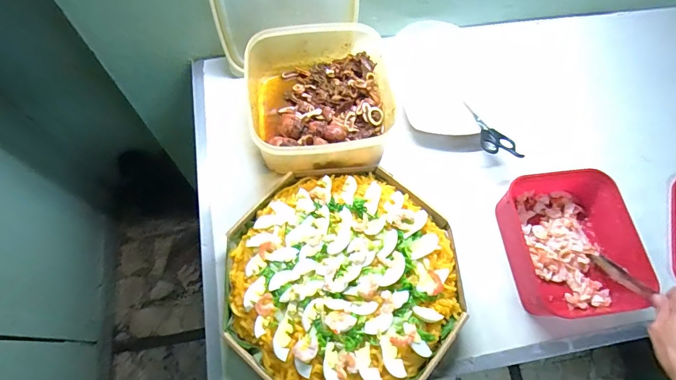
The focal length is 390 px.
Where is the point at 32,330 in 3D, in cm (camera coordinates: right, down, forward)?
(-69.2, 31.9, 89.5)

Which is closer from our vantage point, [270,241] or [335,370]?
[335,370]

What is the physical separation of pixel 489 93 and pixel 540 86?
0.113 meters

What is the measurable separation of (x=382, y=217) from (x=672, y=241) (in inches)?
18.10

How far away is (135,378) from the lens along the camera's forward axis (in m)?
1.130

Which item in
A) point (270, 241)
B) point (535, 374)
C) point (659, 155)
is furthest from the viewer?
point (535, 374)

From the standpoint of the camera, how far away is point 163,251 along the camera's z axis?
1284 millimetres

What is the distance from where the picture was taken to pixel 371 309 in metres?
0.497

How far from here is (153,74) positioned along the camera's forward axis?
27.58 inches

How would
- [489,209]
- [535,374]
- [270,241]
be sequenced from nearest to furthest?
1. [270,241]
2. [489,209]
3. [535,374]

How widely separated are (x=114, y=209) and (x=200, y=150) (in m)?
0.828

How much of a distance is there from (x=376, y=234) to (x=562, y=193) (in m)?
0.303

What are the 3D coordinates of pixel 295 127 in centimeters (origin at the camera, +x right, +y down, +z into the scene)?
(-6.5, -9.6, 60.1)

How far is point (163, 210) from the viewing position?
1.431 meters

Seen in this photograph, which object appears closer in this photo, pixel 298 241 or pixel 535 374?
pixel 298 241

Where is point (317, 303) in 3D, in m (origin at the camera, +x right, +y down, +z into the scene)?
(-0.026, 0.143, 0.494)

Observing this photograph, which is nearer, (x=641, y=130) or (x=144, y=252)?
(x=641, y=130)

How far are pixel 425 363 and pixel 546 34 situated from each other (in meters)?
0.633

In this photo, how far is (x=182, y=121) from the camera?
2.628ft

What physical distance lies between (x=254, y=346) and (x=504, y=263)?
37.6 centimetres

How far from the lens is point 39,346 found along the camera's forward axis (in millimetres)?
900

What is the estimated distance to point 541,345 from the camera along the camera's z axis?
53.0 centimetres

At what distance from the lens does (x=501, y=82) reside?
71.6 centimetres
